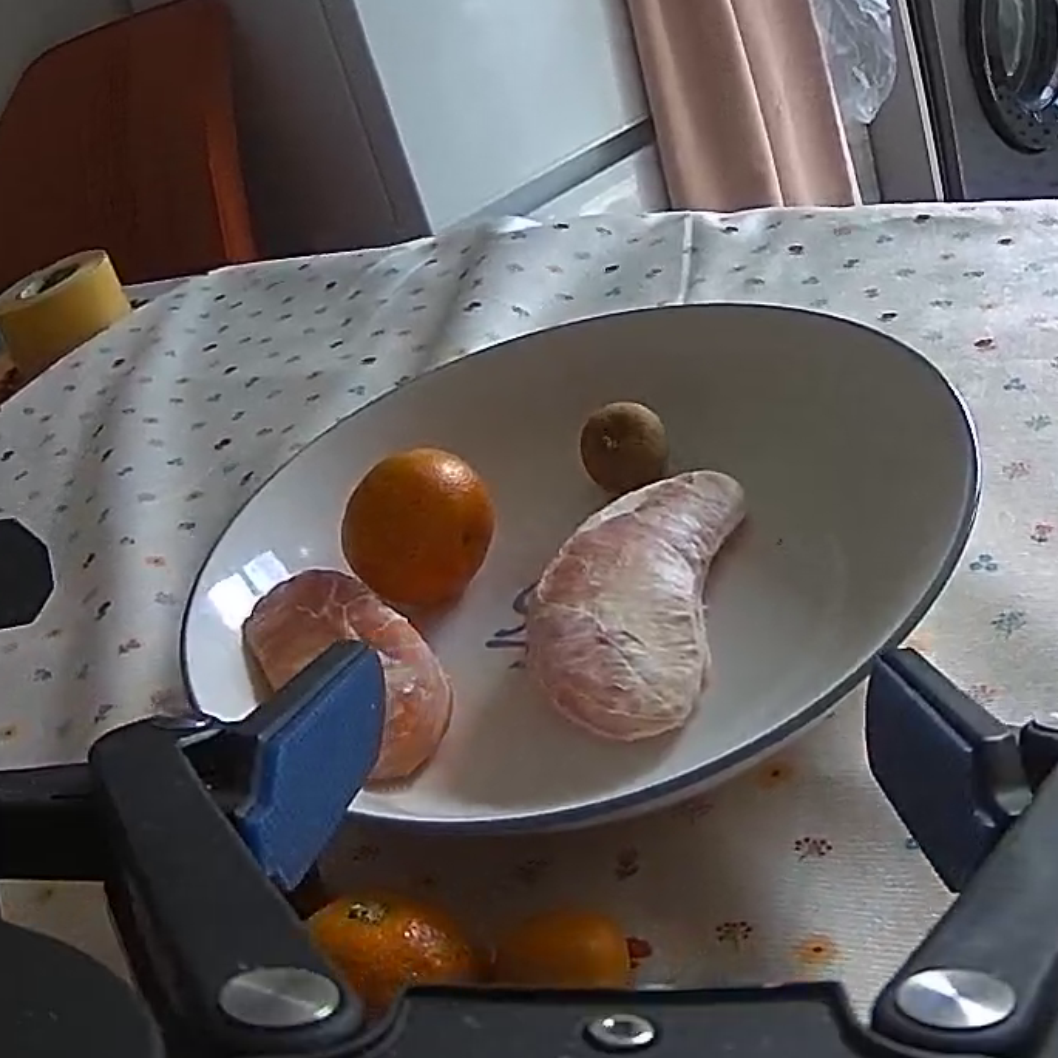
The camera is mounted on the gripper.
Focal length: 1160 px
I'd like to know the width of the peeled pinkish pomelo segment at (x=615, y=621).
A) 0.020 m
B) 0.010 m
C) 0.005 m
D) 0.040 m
D) 0.040 m
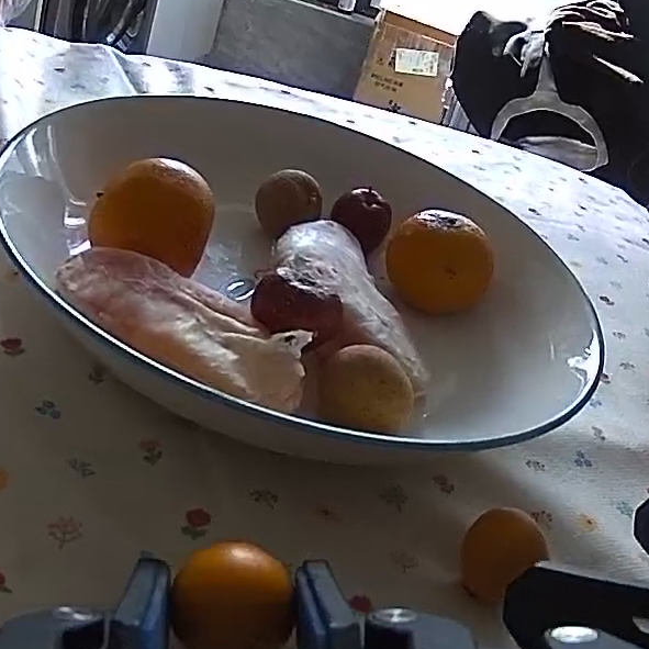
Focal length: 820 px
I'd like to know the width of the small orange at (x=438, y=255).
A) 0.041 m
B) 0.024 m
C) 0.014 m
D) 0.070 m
A) 0.041 m
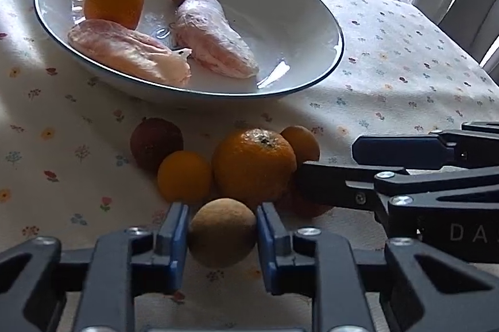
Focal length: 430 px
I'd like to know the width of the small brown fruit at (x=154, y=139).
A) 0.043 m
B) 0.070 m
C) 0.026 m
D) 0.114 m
C) 0.026 m
